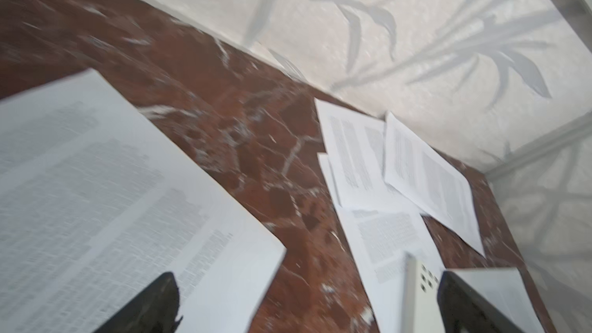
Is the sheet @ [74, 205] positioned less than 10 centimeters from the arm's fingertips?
No
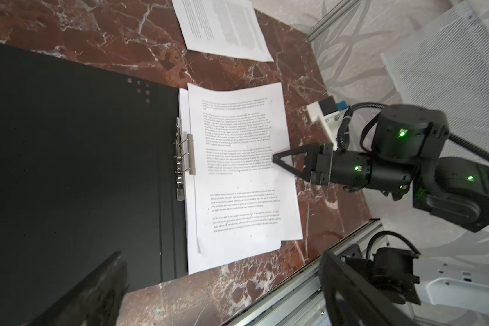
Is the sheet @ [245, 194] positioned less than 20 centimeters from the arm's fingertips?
No
